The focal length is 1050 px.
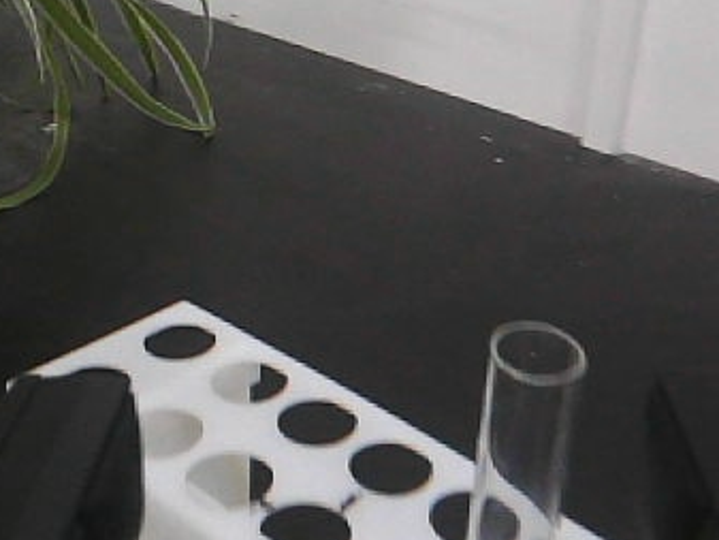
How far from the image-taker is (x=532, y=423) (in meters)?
0.194

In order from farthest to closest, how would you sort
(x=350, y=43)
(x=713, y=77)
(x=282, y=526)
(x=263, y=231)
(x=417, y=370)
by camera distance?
(x=350, y=43) > (x=713, y=77) > (x=263, y=231) > (x=417, y=370) > (x=282, y=526)

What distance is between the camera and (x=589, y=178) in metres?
0.719

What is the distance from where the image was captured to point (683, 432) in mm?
107

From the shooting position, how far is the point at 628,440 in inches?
18.52

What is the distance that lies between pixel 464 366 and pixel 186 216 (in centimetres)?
21.1

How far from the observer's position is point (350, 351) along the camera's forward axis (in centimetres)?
51.7

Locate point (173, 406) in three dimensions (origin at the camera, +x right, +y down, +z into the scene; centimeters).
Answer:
(-5.4, 3.9, 31.4)

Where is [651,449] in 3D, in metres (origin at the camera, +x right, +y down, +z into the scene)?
(0.030, 0.019, 0.112)

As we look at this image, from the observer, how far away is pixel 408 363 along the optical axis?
509 millimetres

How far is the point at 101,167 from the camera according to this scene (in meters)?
0.687

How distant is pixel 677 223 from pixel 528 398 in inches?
19.88

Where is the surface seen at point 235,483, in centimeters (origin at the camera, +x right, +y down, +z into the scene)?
(-3.3, 5.7, 29.2)

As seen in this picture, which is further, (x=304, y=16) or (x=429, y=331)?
(x=304, y=16)

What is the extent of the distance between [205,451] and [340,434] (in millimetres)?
40

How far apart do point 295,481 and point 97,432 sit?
190mm

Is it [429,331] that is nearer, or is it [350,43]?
[429,331]

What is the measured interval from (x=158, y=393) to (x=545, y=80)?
541 millimetres

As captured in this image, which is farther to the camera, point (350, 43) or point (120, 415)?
point (350, 43)

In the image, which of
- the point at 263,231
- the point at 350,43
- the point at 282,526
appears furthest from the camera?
the point at 350,43

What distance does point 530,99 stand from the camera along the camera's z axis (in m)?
0.804

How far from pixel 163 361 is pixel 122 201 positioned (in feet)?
1.085

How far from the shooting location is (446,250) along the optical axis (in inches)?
24.10
